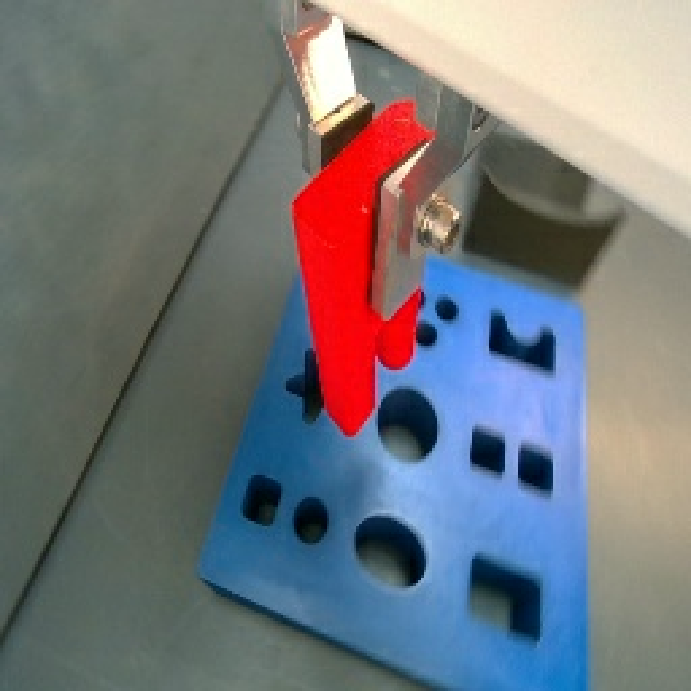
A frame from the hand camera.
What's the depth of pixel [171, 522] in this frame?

30.9 centimeters

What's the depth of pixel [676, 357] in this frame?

37.9 centimeters

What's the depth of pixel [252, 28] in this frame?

48.8 centimeters

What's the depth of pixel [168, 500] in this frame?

31.6 centimeters

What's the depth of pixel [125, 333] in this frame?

34.9 centimeters

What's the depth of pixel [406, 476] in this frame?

27.8 centimeters

